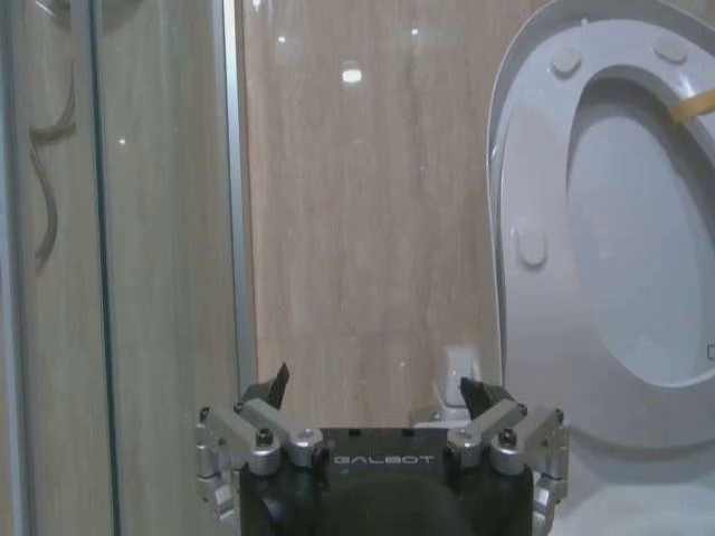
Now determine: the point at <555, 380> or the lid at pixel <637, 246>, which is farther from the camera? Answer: The farther one is the lid at pixel <637, 246>.
